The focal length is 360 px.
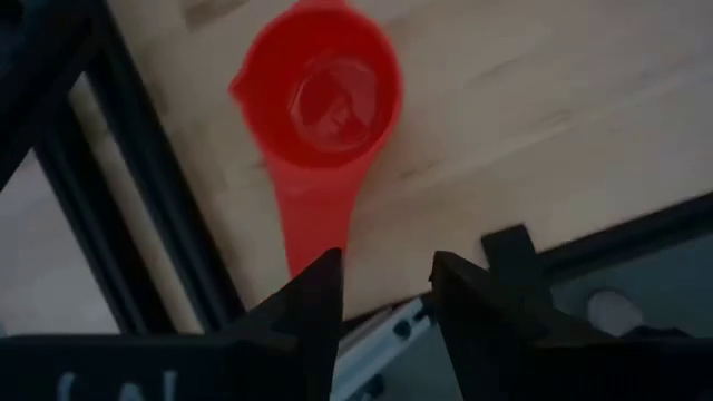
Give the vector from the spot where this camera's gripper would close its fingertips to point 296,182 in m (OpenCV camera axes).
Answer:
(-0.041, -0.030, 0.069)

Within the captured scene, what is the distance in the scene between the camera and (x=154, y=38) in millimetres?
223

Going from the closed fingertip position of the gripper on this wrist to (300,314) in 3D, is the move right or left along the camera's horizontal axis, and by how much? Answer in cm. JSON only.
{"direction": "left", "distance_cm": 2.1}

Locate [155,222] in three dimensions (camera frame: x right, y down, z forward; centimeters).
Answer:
(-12.6, 1.1, 22.2)

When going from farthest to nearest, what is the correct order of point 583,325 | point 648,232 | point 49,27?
point 648,232 > point 49,27 > point 583,325

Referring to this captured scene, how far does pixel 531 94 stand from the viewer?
0.192 m

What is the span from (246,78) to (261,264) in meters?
0.115

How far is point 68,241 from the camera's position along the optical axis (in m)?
0.242

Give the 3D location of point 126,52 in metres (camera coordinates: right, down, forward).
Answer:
(-0.144, -0.094, 0.221)

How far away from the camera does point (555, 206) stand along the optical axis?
7.79 inches

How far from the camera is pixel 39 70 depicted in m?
0.158

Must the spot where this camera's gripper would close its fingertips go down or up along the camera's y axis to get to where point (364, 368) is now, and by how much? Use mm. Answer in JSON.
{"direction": "down", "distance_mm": 66}

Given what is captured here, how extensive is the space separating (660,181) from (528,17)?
11.0cm

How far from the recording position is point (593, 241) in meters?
0.197

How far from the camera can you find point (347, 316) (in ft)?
0.740

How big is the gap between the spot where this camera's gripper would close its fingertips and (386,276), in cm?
11.2

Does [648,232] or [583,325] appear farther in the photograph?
[648,232]

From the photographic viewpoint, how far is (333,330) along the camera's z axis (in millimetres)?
86

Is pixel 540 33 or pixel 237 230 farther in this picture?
pixel 237 230

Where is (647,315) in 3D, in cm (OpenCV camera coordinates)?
(15.7, 6.0, 19.4)

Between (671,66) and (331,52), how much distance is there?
0.565ft

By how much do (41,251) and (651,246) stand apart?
0.380m

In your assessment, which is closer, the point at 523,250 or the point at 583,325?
the point at 583,325

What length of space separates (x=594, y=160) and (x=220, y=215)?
0.220 metres

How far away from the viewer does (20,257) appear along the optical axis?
253mm

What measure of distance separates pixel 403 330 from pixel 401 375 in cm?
3.3

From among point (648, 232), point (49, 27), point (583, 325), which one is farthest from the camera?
point (648, 232)
